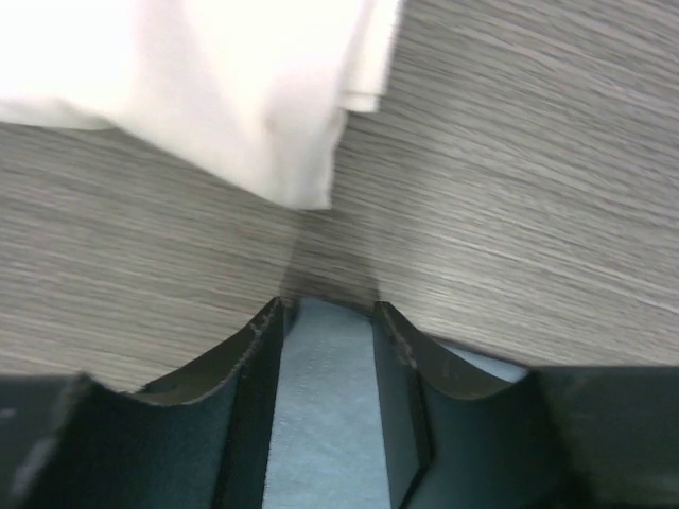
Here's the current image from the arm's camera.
> Where along the depth axis is pixel 371,488, counting from the camera? No need to be exact. Don't use digits.
One hundred eighty-eight millimetres.
> What's the depth of pixel 279,30 in this frame? No need to be exact. Don't use digits.
Ninety-one millimetres.
> the depth at pixel 582,17? No need to be exact. Don't use digits.
One hundred twenty-five millimetres.
> Compute the depth of pixel 543,21 in camera coordinates. No need to be exact. Don't use digits.
One hundred twenty-five millimetres.
